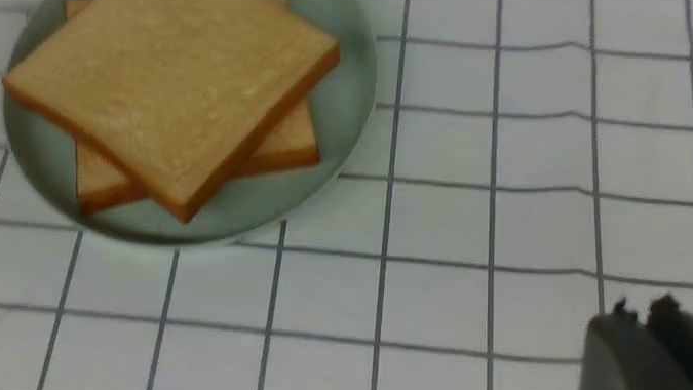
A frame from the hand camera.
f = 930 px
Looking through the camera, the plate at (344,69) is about 0.47 m away.
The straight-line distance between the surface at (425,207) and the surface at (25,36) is 0.22 m.
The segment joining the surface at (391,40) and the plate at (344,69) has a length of 0.03 m.
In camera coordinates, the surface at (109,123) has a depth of 0.42 m.
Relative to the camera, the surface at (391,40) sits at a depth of 0.48 m.
